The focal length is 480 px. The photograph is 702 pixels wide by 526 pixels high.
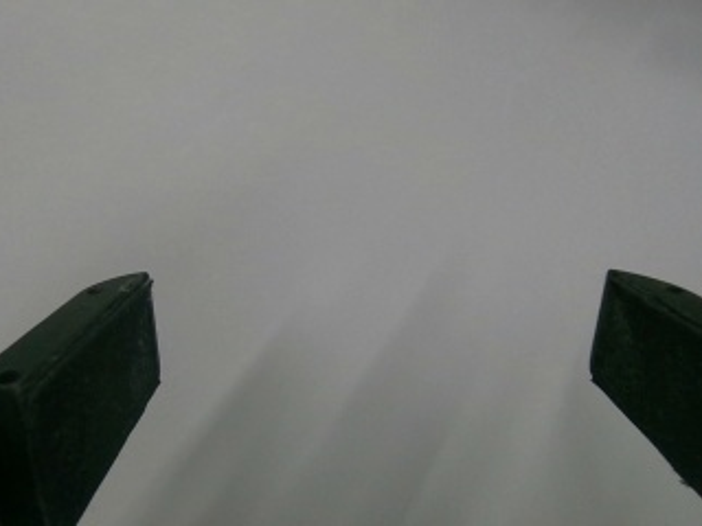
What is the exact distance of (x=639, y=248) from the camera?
0.165 m

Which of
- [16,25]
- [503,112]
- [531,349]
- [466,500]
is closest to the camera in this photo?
[466,500]

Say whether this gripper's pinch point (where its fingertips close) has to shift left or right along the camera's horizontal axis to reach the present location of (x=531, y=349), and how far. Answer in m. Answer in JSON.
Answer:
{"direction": "right", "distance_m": 0.050}

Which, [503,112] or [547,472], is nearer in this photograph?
[547,472]

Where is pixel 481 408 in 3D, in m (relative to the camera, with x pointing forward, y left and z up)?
(0.132, -0.035, -0.040)

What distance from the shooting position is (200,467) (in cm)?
11.9

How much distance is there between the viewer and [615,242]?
0.166 meters

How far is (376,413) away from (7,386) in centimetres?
9.3

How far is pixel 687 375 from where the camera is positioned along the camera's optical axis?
7.7cm

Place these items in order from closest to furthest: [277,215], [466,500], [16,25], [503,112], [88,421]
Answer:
[88,421]
[466,500]
[277,215]
[503,112]
[16,25]

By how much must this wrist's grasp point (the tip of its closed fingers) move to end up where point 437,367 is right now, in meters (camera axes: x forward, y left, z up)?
(0.024, -0.022, -0.022)

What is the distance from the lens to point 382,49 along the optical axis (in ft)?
0.736

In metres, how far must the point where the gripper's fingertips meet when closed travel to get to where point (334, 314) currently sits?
0.034

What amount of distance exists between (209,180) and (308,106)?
0.056 metres

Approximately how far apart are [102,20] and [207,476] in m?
0.226

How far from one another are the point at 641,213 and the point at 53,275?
0.662 feet

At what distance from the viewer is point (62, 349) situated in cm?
6.4

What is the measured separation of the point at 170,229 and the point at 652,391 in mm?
141

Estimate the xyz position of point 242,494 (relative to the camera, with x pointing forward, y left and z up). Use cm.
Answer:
(11.6, 2.7, -5.8)

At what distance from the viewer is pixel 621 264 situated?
0.162 m

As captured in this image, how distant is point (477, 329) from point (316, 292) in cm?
5.0

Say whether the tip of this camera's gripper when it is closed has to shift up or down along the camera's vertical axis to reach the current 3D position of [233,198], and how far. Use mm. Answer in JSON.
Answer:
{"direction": "up", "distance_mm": 31}

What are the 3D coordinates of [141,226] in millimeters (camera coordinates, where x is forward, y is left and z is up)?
(160, 72, 12)

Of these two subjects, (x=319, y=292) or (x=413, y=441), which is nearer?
(x=413, y=441)

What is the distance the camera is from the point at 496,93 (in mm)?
210

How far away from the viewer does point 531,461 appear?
125 mm

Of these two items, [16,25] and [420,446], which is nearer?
[420,446]
